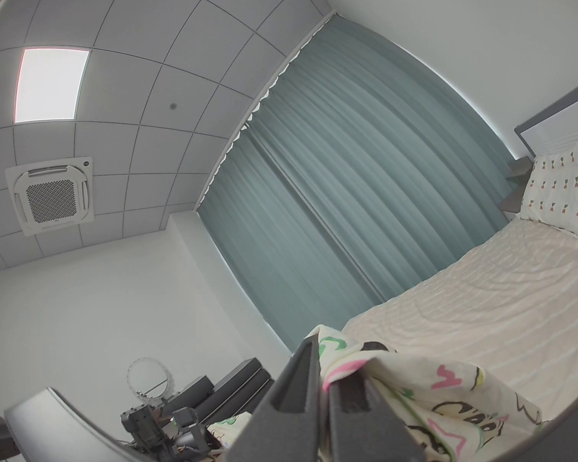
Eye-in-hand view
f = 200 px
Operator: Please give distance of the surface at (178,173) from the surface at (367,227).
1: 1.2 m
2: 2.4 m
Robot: 2
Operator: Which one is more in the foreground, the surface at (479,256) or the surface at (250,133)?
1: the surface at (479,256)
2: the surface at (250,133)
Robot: 1
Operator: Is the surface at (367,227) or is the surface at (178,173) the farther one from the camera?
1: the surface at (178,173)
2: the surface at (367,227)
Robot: 1
